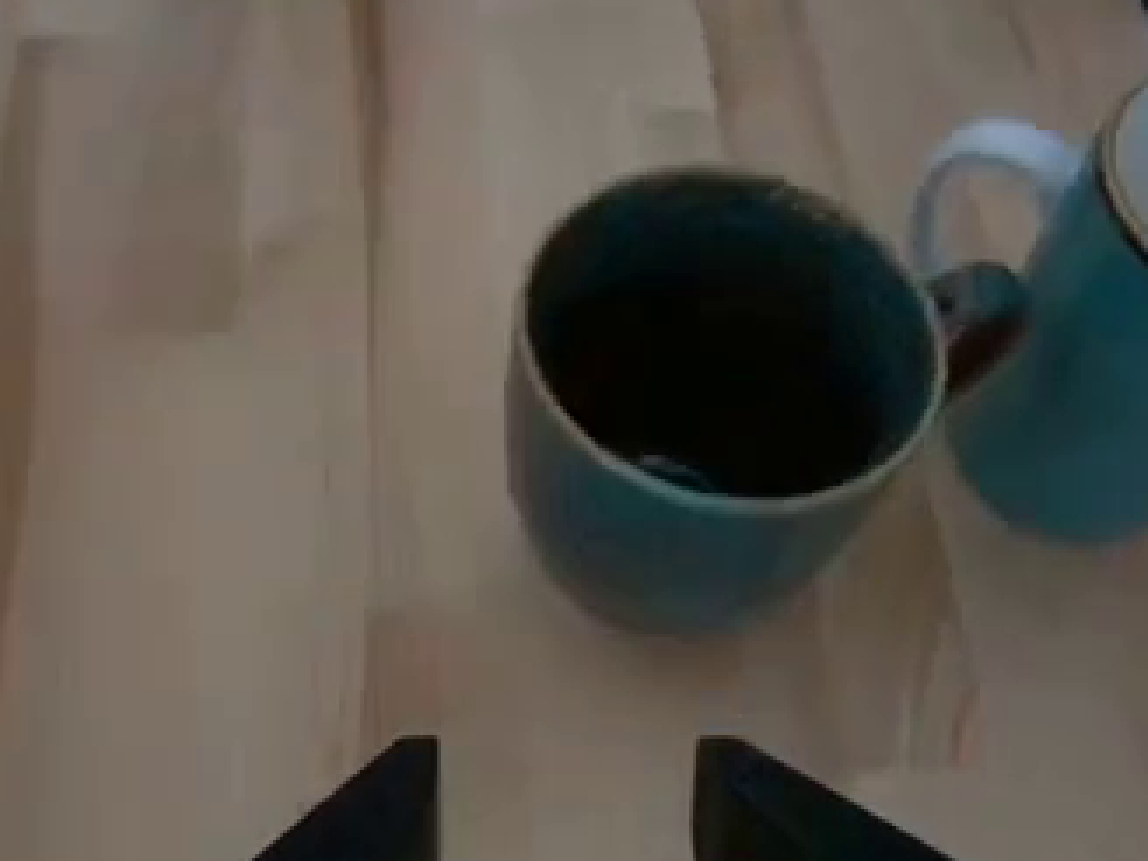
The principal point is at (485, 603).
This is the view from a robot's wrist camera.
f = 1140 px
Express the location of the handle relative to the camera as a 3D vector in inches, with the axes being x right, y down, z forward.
(4.9, -3.1, 11.2)
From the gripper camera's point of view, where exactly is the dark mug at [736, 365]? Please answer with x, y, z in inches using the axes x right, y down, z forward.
(2.8, -2.6, 12.7)
